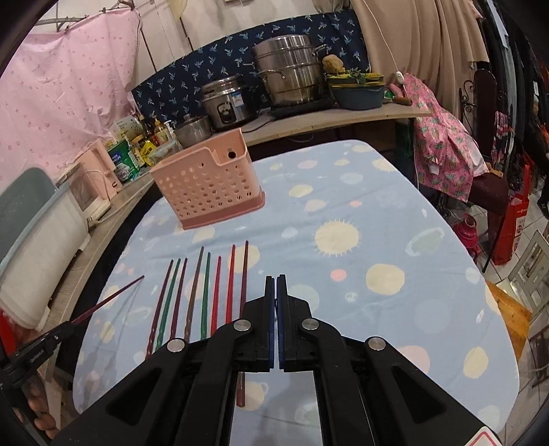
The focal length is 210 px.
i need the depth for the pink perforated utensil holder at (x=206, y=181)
From the viewpoint of this photo, the pink perforated utensil holder at (x=206, y=181) is 14.0 in away.
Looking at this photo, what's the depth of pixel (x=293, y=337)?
The distance between the lens and pixel (x=293, y=337) is 2.9 in.
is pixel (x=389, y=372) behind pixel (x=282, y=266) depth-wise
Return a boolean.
false
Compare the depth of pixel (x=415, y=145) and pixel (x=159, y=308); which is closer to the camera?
Depth-wise, of pixel (x=415, y=145) and pixel (x=159, y=308), the nearer is pixel (x=159, y=308).
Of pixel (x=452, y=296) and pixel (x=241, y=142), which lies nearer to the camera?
When pixel (x=452, y=296) and pixel (x=241, y=142) are compared by distance to the camera, the closer is pixel (x=452, y=296).
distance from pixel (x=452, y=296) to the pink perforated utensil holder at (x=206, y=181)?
The pink perforated utensil holder at (x=206, y=181) lies at a distance from pixel (x=452, y=296) of about 15.9 in.
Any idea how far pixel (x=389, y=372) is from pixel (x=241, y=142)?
The actual distance between pixel (x=389, y=372) and pixel (x=241, y=142) is close to 15.5 in.
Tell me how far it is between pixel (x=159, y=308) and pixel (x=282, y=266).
The segment joining pixel (x=159, y=308) and pixel (x=282, y=266) has a length of 8.1 in.
